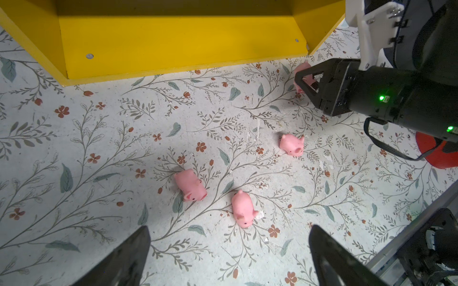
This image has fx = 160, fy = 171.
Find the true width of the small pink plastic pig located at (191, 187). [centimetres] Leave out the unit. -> 2.8
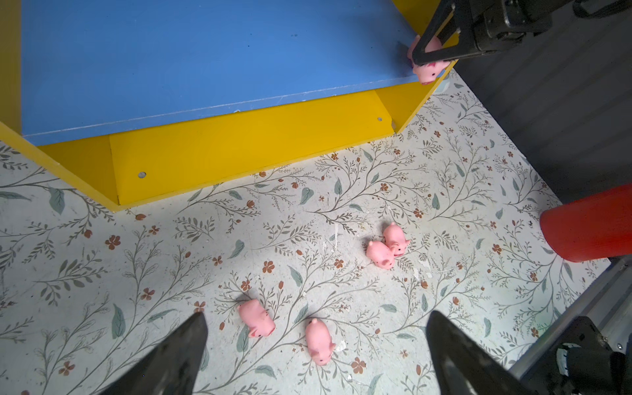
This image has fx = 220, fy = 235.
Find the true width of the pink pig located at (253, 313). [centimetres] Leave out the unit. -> 2.7
